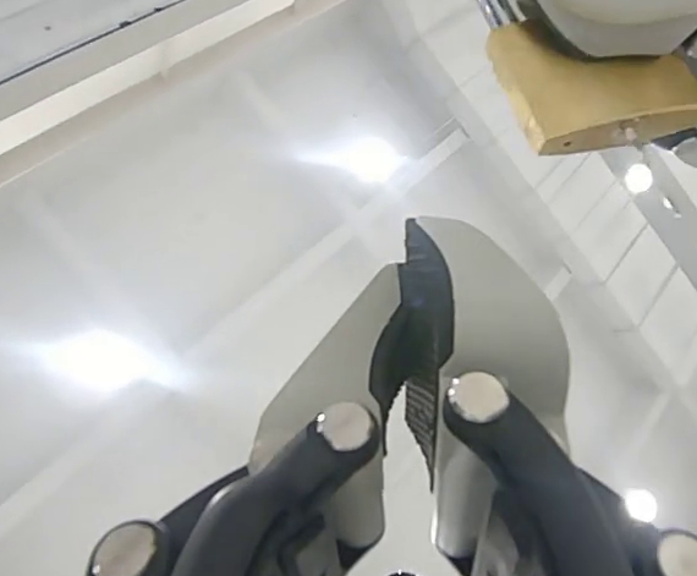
3D distance between the spot at (641, 468) and the spot at (61, 352):
11.0 feet
distance from camera to the spot at (440, 67):
11.0 feet
depth of the spot at (61, 352):
8.3 feet
3D dist the spot at (693, 389) to the spot at (526, 65):
14.6 feet
sensor-to-spot at (641, 468) distance:
11.7 feet
the spot at (693, 389) compared to the spot at (351, 92), nearer:
the spot at (351, 92)
